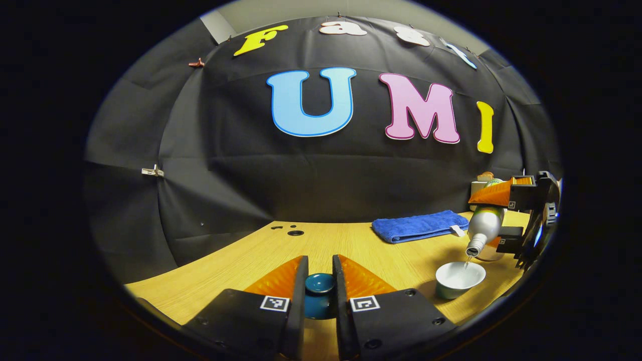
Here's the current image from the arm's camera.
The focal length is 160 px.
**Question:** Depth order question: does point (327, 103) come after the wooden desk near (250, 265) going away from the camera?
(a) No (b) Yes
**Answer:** (b) Yes

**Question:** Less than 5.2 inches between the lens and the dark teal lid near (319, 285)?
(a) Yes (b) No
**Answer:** (a) Yes

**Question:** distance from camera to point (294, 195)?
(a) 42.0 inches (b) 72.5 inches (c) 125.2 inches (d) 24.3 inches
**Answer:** (d) 24.3 inches

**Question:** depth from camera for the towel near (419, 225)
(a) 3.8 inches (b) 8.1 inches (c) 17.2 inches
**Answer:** (c) 17.2 inches

